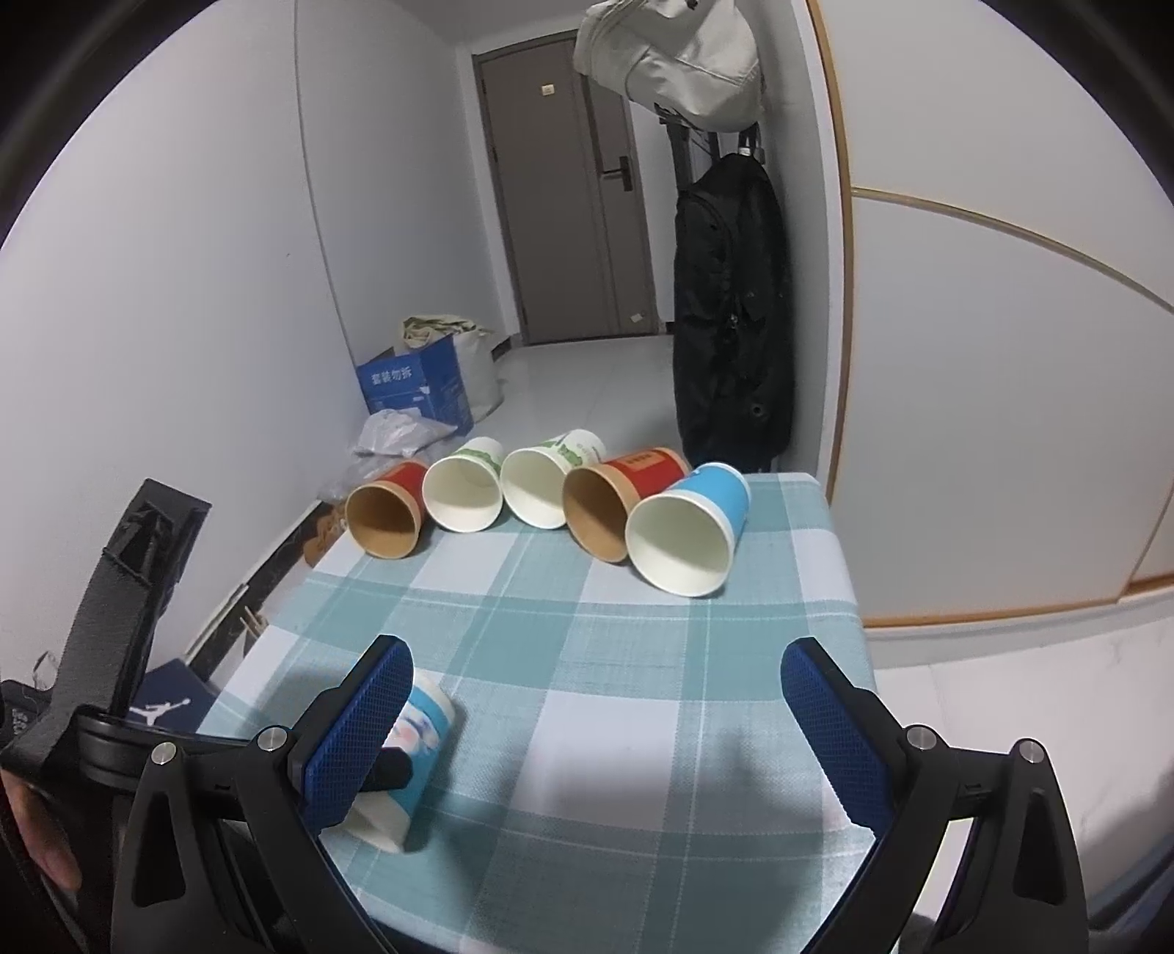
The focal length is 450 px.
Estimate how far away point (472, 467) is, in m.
0.37
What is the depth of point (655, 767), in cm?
19.4
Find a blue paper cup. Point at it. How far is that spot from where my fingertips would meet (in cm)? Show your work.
Where the fingertips would meet: pixel (602, 635), depth ~ 12.9 cm
Blue paper cup: pixel (682, 534), depth ~ 28.6 cm
Ahead = object depth - fingertip depth = 28.6 - 12.9 = 15.7 cm
Right of the fingertips ~ 5.3 cm
Down from the fingertips ~ -2.1 cm
Straight-line distance = sqrt(ahead**2 + right**2 + down**2) = sqrt(15.7**2 + 5.3**2 + (-2.1)**2) = 16.7 cm
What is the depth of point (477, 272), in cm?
223.1
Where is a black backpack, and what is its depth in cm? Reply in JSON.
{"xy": [735, 310], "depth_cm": 49.4}
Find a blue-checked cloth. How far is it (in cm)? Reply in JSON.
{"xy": [629, 787], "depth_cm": 18.8}
